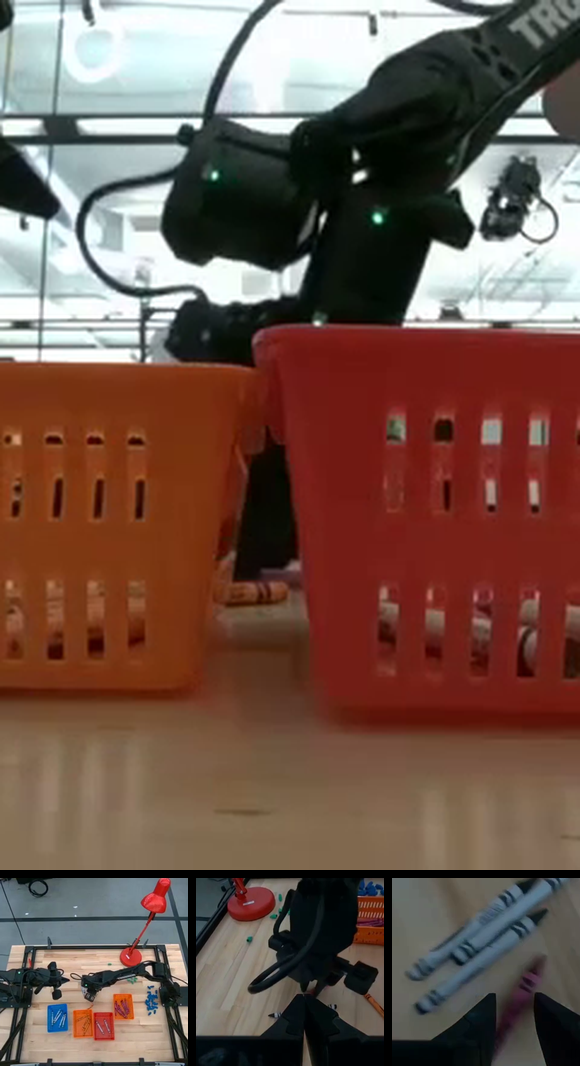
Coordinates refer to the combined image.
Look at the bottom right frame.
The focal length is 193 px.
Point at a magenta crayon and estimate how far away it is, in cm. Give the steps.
Pixel: (522, 994)
Edges: (493, 1057), (543, 955)
Size in pixels = √((543 − 493)² + (1057 − 955)²) = 114 px
Real size ≈ 6.6 cm
Distance from the camera = focal length × real size ÷ size in pixels = 193 × 6.6 ÷ 114 = 11.2 cm
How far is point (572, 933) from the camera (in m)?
0.113
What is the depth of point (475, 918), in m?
0.115
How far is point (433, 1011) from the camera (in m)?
0.115
